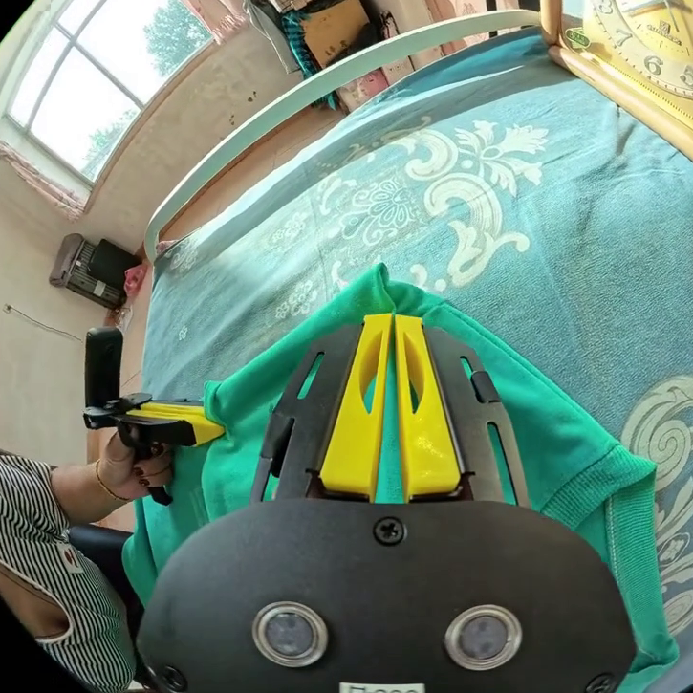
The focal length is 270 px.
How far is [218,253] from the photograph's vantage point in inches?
14.27

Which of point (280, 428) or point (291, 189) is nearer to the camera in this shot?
point (280, 428)

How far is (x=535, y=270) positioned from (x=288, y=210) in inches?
11.25

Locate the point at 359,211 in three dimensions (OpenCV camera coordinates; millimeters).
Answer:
(11, -135, 248)

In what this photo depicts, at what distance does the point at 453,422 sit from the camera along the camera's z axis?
2.80 inches

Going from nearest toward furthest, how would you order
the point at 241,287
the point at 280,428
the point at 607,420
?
the point at 280,428 < the point at 607,420 < the point at 241,287

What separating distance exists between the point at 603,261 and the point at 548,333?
7.3cm

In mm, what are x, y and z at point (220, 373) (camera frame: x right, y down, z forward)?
(-139, 30, 280)

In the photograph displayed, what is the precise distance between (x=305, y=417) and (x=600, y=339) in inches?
6.96

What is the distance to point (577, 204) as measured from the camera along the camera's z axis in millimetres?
140

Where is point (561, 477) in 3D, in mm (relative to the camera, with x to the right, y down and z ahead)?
(115, 76, 107)

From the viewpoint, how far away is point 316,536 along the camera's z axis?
4.7 centimetres

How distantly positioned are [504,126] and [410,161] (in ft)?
0.372

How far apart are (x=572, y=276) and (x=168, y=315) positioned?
521 mm

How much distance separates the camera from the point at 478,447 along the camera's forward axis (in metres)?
0.064

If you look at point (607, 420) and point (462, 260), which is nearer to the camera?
point (607, 420)

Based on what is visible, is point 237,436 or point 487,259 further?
point 237,436

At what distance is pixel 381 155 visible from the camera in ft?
0.853

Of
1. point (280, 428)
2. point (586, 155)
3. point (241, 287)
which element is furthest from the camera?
point (241, 287)

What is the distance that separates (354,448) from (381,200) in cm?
24.3

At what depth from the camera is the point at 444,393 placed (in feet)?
0.260

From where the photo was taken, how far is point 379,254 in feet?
0.726

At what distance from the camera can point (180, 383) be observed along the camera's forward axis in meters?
0.319
